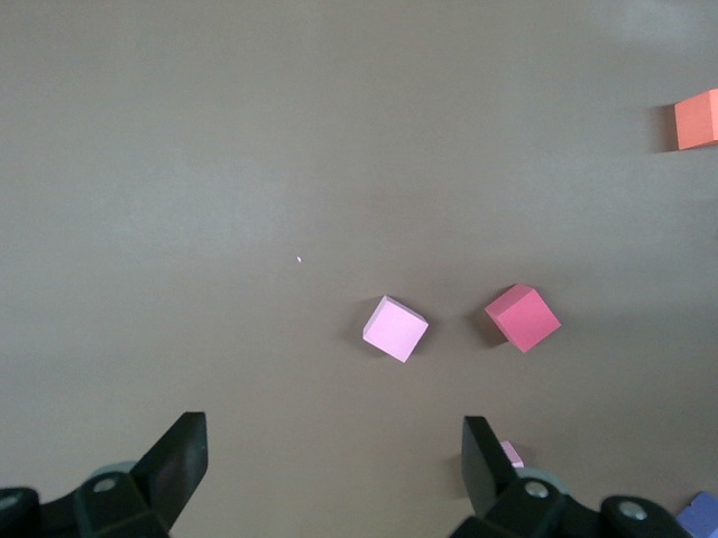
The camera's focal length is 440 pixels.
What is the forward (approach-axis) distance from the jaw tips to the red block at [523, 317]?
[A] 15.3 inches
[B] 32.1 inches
[A] 15.3 inches
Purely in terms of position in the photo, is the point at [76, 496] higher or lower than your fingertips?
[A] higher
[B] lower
[B] lower
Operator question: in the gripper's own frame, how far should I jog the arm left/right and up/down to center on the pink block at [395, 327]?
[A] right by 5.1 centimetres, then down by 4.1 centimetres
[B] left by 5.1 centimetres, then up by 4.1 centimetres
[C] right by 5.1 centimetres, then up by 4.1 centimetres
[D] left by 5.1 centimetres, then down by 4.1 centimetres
[A] right by 5.1 centimetres, then down by 4.1 centimetres
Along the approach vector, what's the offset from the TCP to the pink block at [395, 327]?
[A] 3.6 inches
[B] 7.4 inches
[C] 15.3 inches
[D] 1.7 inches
[C] 15.3 inches
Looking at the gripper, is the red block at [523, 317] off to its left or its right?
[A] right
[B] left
[A] right
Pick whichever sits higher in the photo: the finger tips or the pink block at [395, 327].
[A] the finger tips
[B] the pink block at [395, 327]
[B] the pink block at [395, 327]
